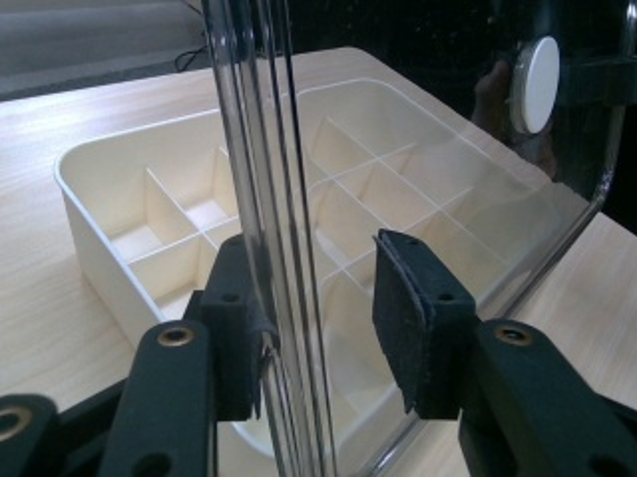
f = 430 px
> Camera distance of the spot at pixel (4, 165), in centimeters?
28.9 centimeters.
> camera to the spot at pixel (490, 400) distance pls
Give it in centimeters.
6.7 centimeters.
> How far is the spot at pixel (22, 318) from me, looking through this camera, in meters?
0.225 meters.
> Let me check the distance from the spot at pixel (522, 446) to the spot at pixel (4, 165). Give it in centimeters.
35.1 centimeters.
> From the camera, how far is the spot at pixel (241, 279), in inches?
3.3 inches.
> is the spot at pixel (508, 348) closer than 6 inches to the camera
Yes.
